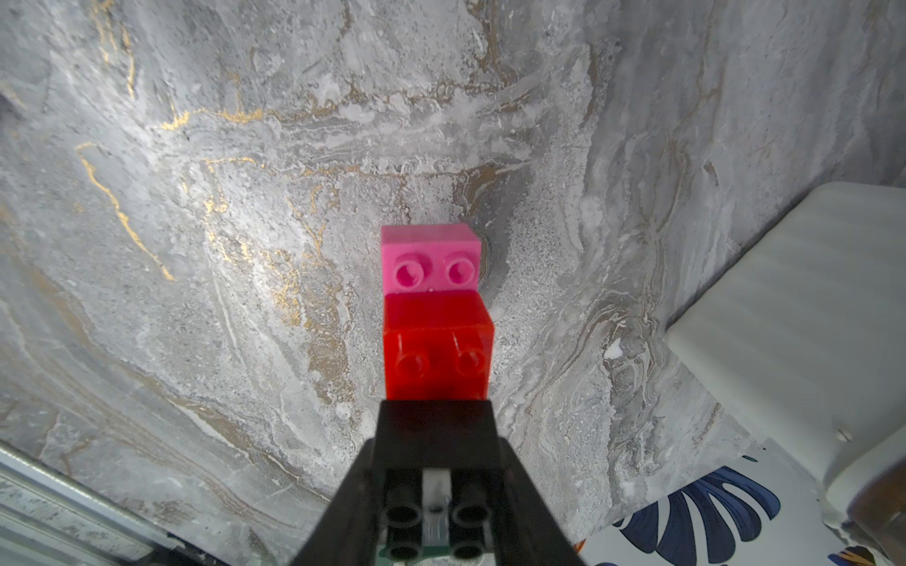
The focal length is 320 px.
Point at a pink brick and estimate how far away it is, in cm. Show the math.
Position in the image: (429, 254)
Endpoints: (381, 260), (479, 257)
Size in the image = √((479 − 381)² + (260 − 257)²) = 98 px
True size ≈ 3.4 cm
Depth = focal length × true size / size in the image = 320 × 3.4 / 98 = 11.1 cm
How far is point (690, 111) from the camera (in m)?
0.203
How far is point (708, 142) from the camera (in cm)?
21.5
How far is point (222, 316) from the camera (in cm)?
19.2
